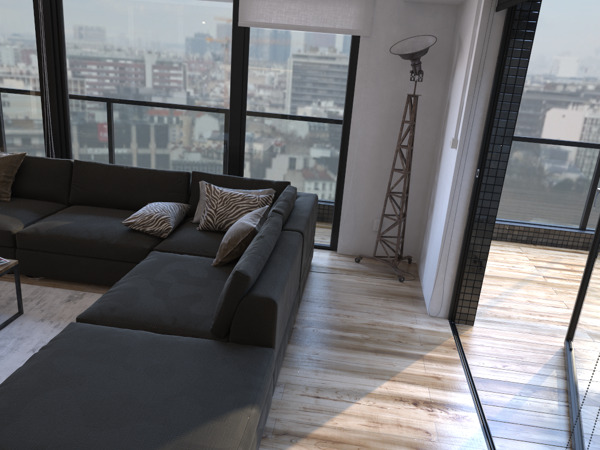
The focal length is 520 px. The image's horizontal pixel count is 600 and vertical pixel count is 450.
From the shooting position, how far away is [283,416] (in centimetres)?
246

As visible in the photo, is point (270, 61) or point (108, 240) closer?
point (108, 240)

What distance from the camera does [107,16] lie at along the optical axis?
4250mm

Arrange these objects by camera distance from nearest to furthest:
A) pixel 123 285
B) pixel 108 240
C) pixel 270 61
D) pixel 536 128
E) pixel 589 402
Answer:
pixel 589 402
pixel 123 285
pixel 108 240
pixel 270 61
pixel 536 128

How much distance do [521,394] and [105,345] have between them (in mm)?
2170

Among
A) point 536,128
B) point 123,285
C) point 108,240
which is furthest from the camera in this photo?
point 536,128

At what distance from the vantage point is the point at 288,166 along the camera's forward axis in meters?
4.45

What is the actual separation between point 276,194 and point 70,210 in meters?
1.58

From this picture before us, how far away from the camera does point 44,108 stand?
178 inches

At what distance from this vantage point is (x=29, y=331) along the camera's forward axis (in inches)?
117

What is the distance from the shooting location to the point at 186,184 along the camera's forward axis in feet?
13.2

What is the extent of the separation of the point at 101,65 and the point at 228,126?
1.18m

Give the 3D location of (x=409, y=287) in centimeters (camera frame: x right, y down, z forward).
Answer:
(84, 42, 398)

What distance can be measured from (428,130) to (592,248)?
1546 millimetres

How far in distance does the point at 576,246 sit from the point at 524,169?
0.96m

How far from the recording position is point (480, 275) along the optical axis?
11.2ft

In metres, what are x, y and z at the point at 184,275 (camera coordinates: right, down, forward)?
(-0.66, 0.24, 2.96)

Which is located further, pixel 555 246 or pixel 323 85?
pixel 555 246

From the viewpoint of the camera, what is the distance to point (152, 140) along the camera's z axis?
4.53m

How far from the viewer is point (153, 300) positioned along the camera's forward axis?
2655 mm

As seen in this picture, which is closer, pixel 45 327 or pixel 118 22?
pixel 45 327

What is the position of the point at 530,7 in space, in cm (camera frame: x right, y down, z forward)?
(129, -126, 290)

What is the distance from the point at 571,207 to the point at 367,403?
3.77 metres
